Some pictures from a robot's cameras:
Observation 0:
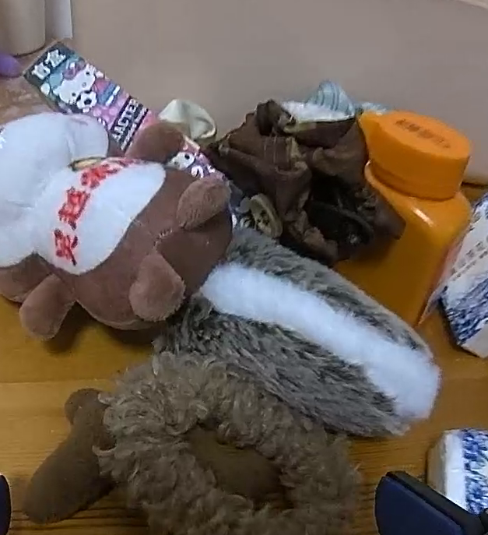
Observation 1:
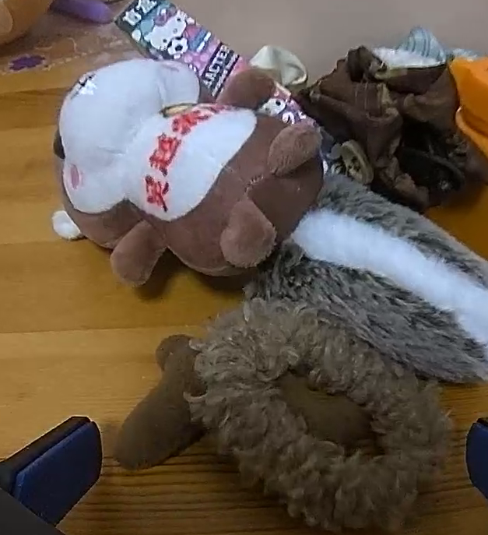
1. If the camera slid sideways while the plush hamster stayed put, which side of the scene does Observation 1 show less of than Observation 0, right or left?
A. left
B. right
B.
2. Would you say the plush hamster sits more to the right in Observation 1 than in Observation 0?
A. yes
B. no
A.
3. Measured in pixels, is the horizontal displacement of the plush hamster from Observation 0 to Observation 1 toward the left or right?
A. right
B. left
A.
